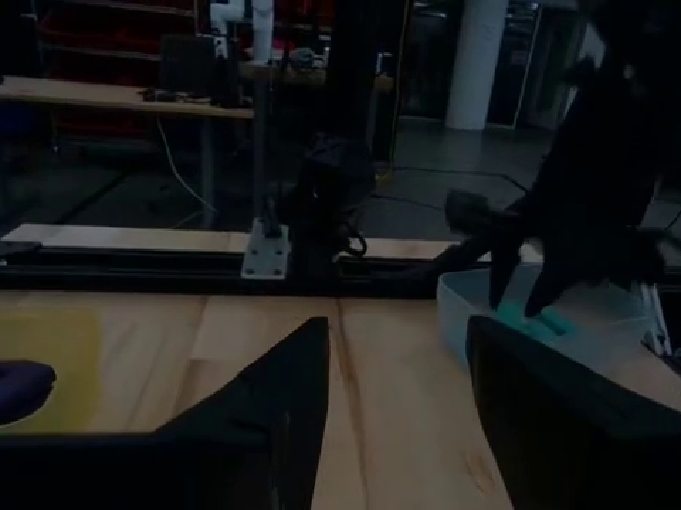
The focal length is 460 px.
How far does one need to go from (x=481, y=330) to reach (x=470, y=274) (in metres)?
0.375

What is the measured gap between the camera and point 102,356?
407 millimetres

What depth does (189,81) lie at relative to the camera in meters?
2.568

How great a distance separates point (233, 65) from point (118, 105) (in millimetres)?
591

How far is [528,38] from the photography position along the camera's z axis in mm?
4871

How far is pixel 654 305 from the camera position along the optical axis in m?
0.484

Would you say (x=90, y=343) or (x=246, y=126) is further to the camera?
(x=246, y=126)

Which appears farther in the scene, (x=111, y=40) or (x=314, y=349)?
(x=111, y=40)

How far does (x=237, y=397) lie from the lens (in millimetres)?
67

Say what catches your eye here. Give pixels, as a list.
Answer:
- clear bin (473, 305)

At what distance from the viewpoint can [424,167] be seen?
418.0cm

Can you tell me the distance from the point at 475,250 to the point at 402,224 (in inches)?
96.87

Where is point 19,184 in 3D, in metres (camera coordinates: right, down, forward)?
(-2.094, -0.458, 3.080)

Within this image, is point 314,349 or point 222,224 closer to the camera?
point 314,349

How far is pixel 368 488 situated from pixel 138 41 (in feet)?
11.750

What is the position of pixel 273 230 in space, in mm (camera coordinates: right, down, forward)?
(-90, -33, 626)

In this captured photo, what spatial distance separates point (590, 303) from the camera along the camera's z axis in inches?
19.13

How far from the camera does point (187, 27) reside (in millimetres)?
3162
